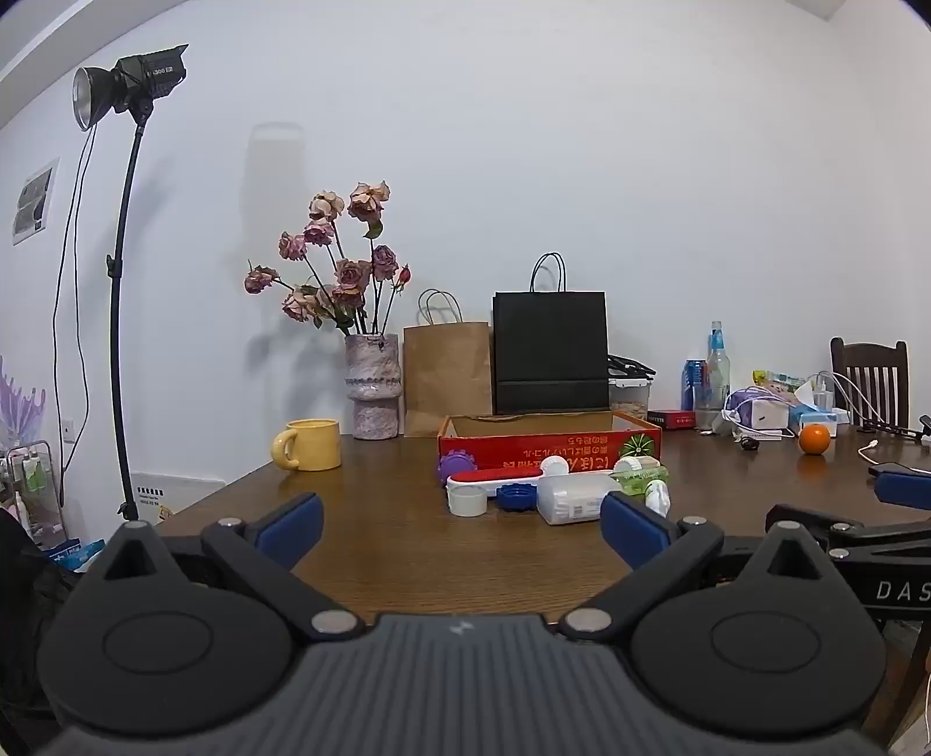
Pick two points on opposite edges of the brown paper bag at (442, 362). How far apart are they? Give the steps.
Actual size ≈ 20.9 cm
Opposite edges: (403, 363), (490, 362)
Apparent size = √((490 - 403)² + (363 - 362)²) = 87 px
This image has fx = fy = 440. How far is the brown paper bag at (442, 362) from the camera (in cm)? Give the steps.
Depth = focal length · actual size / apparent size = 440 · 20.9 / 87 = 105.7 cm
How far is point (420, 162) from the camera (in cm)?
103.7
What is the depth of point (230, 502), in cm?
51.8
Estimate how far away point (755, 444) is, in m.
0.691
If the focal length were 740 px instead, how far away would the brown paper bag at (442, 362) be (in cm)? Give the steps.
Depth = focal length · actual size / apparent size = 740 · 20.9 / 87 = 177.8 cm
